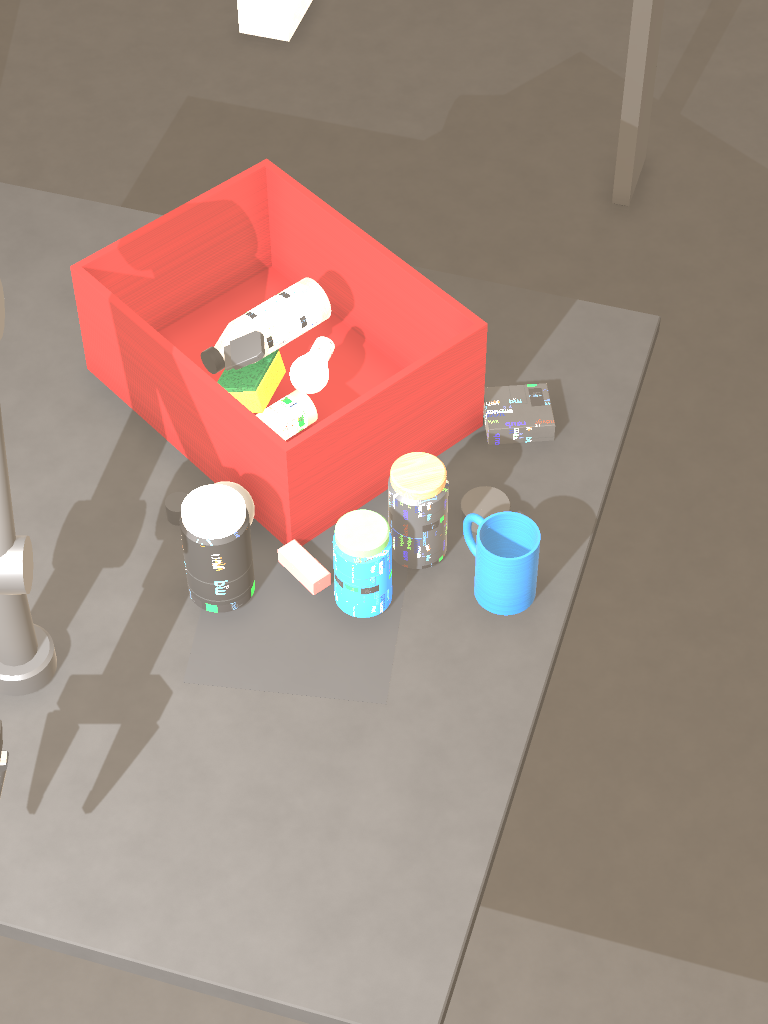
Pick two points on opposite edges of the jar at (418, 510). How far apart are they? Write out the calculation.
Physical size: about 6.5 cm
Edge pixels: (388, 510), (447, 510)
Size in pixels = 447 - 388 = 59 px
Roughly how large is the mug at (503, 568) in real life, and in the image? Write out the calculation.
Physical size: about 11.5 cm
Edge pixels: (500, 512), (506, 614)
Size in pixels = sqrt((506 - 500)^2 + (614 - 512)^2) = 102 px
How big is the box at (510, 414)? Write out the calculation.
Physical size: about 8.3 cm
Edge pixels: (483, 416), (552, 411)
Size in pixels = sqrt((552 - 483)^2 + (416 - 411)^2) = 69 px
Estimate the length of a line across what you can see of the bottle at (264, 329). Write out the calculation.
Physical size: about 5.4 cm
Edge pixels: (253, 309), (276, 349)
Size in pixels = sqrt((276 - 253)^2 + (349 - 309)^2) = 46 px
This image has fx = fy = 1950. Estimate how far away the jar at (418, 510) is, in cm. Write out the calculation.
Depth = focal length * physical size / size in pixels = 1950 * 6.5 / 59 = 214.8 cm
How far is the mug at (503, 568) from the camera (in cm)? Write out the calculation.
Depth = focal length * physical size / size in pixels = 1950 * 11.5 / 102 = 219.9 cm
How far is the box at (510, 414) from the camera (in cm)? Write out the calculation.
Depth = focal length * physical size / size in pixels = 1950 * 8.3 / 69 = 234.6 cm
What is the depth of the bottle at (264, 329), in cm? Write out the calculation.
Depth = focal length * physical size / size in pixels = 1950 * 5.4 / 46 = 228.9 cm
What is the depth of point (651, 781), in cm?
298.8
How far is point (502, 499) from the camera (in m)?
2.264
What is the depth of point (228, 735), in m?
2.074
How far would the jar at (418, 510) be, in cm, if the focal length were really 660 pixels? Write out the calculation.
Depth = focal length * physical size / size in pixels = 660 * 6.5 / 59 = 72.7 cm
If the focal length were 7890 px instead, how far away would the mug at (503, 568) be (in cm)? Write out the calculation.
Depth = focal length * physical size / size in pixels = 7890 * 11.5 / 102 = 889.6 cm
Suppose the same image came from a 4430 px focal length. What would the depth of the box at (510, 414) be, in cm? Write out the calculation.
Depth = focal length * physical size / size in pixels = 4430 * 8.3 / 69 = 532.9 cm
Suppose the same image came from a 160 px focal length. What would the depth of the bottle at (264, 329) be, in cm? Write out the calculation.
Depth = focal length * physical size / size in pixels = 160 * 5.4 / 46 = 18.8 cm
